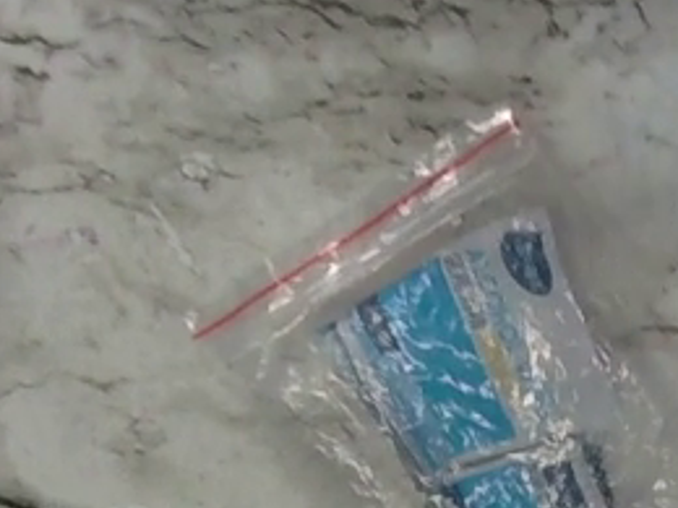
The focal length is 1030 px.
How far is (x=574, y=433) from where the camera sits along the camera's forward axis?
0.22 m

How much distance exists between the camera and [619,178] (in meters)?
0.20

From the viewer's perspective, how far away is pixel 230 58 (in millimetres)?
216

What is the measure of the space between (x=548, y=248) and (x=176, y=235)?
0.08m

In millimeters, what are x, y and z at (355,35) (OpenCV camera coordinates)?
(4, -42, 208)

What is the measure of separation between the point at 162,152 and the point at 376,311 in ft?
0.18

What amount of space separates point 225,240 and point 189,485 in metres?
0.07

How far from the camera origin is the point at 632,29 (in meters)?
0.19

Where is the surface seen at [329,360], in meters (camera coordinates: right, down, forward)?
(-0.002, 0.024, 0.233)

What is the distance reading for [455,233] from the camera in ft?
0.71

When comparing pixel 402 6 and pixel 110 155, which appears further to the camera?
pixel 110 155

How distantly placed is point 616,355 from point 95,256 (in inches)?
4.64

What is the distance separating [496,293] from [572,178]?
0.03 metres

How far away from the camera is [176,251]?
0.23m

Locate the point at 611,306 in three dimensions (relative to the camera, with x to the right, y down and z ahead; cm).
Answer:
(5.7, 1.1, 21.3)

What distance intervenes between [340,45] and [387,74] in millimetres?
11

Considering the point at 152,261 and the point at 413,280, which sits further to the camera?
the point at 152,261

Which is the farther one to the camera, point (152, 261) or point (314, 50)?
point (152, 261)

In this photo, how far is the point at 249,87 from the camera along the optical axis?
0.22 m

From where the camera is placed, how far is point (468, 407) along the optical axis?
0.22 m

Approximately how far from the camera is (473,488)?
0.731 feet
